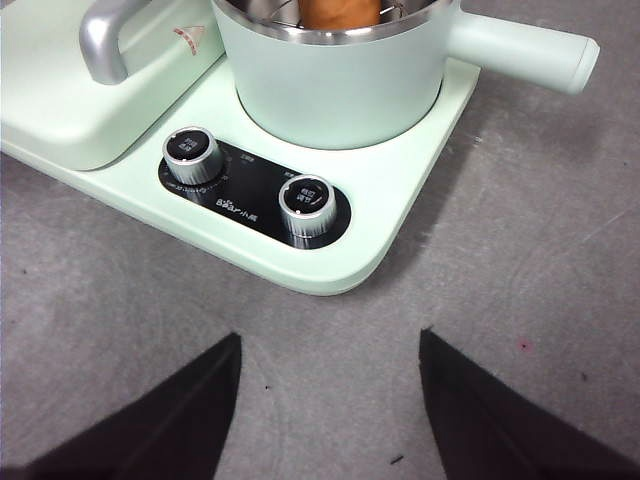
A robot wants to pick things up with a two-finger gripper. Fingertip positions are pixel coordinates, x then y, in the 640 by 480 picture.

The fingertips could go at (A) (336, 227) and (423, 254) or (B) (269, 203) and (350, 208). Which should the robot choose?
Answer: B

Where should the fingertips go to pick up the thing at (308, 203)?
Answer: [[263, 216], [353, 206]]

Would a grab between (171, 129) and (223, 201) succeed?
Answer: Yes

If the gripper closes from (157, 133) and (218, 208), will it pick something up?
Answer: Yes

